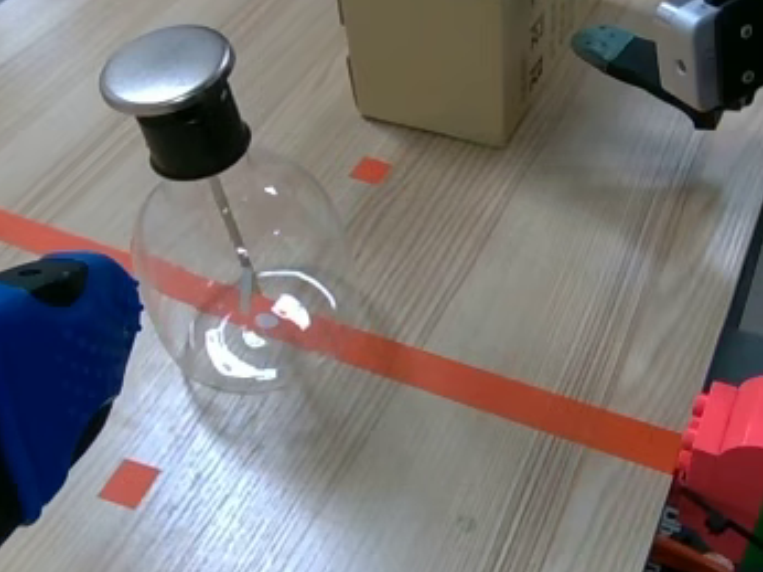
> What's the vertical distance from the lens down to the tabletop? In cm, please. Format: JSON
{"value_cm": 32}
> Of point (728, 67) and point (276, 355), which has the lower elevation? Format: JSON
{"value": "point (276, 355)"}
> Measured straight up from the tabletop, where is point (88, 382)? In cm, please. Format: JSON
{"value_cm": 24}
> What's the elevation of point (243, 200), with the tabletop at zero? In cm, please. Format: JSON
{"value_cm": 9}
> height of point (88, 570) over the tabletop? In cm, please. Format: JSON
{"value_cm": 0}
